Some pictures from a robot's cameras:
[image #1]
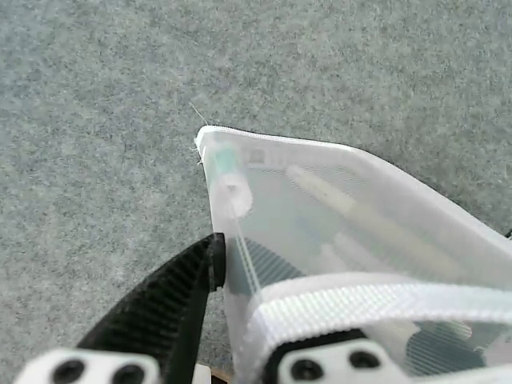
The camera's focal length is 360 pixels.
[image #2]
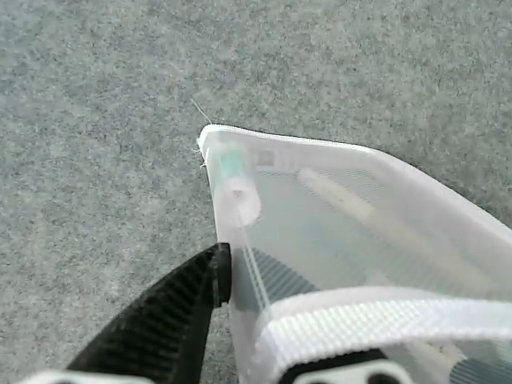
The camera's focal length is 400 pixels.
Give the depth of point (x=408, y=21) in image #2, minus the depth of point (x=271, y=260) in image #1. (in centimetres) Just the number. 17.4
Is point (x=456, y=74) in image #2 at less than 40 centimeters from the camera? yep
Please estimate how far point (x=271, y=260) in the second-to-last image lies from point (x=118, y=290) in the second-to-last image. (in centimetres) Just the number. 18.9
